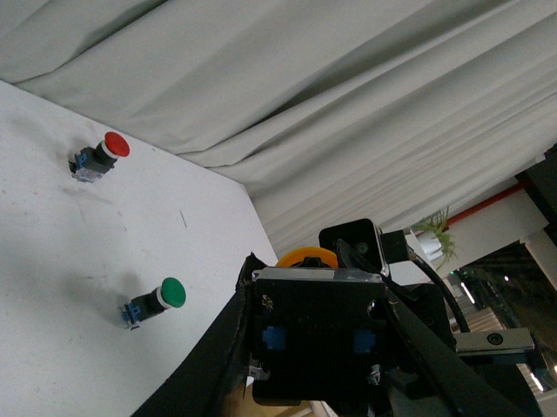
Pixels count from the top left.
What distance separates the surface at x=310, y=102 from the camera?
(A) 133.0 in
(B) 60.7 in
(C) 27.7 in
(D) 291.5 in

(C) 27.7 in

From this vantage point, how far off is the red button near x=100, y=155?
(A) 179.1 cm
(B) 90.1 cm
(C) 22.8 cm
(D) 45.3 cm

(D) 45.3 cm

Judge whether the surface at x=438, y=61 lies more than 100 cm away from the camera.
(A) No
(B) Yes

(A) No

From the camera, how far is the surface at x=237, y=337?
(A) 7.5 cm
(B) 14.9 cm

(A) 7.5 cm

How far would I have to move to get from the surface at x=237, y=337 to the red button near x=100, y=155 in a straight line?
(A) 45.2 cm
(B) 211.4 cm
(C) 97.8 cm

(A) 45.2 cm

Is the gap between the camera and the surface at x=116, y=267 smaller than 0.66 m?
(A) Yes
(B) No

(A) Yes

